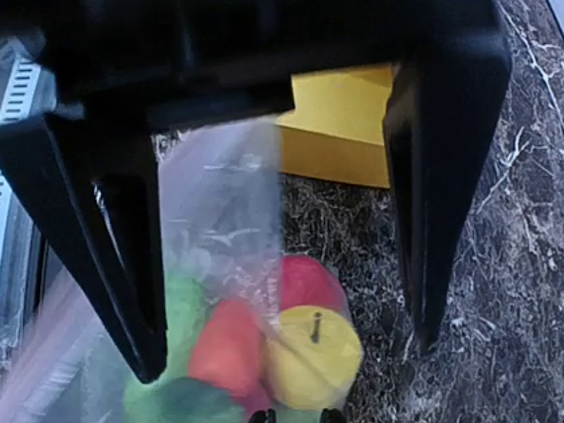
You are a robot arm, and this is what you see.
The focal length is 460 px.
Question: Between point (387, 361) and point (556, 138), which is nearer the lens?
A: point (387, 361)
B: point (556, 138)
Answer: A

Question: Check the photo: how much farther is point (528, 386) than point (121, 337)?
A: 69.9 centimetres
B: 145.3 centimetres
C: 16.2 centimetres
D: 33.6 centimetres
Answer: D

Question: What distance is point (372, 12) from the camera at?
A: 8.4 centimetres
B: 2.2 centimetres
C: 4.2 centimetres
D: 1.1 centimetres
Answer: A

Question: Depth to point (497, 91), please.
A: 8.5 centimetres
B: 5.8 centimetres
Answer: A

Question: Where along the depth axis is point (352, 24), counting from the camera?
A: 17.8 centimetres
B: 4.1 centimetres
C: 8.5 centimetres
D: 1.9 centimetres
Answer: C

Question: If you stretched a string from point (556, 138) straight to point (352, 24), how long would it be?
A: 31.4 centimetres
B: 125.1 centimetres
C: 249.7 centimetres
D: 62.6 centimetres
Answer: D

